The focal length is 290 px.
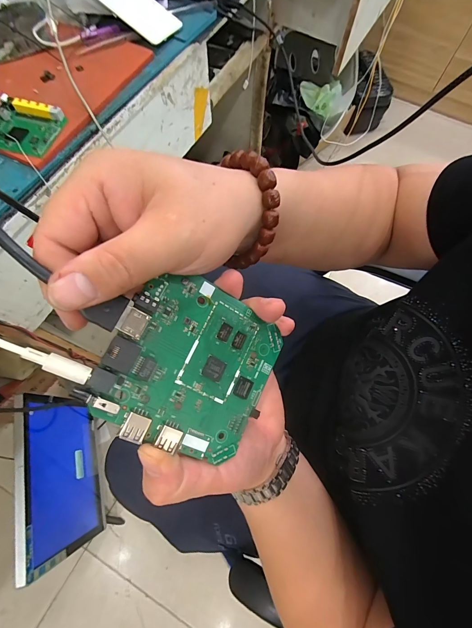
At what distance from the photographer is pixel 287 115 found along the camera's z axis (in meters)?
1.198

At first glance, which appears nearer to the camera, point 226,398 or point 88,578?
point 226,398

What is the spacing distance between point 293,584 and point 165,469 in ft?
0.667

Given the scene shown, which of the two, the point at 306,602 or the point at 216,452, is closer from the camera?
the point at 216,452

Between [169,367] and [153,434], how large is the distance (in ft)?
0.127

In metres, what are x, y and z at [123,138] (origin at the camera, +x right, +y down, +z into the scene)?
(-0.195, -0.303, 0.523)

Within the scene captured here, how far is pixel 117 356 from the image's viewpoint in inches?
5.95

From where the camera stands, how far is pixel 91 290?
5.31 inches

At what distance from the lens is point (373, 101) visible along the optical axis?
142.3cm

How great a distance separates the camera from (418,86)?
1590mm

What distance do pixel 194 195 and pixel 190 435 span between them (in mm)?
135

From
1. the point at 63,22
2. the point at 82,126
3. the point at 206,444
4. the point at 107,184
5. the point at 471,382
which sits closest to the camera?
the point at 107,184

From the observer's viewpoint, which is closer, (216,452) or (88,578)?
(216,452)

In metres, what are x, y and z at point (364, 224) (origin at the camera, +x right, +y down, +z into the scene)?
(0.124, -0.086, 0.282)

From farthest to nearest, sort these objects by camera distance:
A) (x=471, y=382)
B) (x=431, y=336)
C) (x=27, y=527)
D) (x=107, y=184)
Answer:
(x=27, y=527), (x=431, y=336), (x=471, y=382), (x=107, y=184)

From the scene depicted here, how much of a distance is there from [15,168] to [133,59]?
0.276 metres

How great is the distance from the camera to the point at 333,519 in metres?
0.255

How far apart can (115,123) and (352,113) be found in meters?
1.348

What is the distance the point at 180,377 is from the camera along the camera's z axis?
17.2cm

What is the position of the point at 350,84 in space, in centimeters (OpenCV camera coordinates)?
(50.1, -99.8, 131.1)

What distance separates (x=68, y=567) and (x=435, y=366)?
118.0 centimetres

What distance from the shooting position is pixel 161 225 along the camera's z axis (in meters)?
0.140

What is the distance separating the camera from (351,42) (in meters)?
0.824
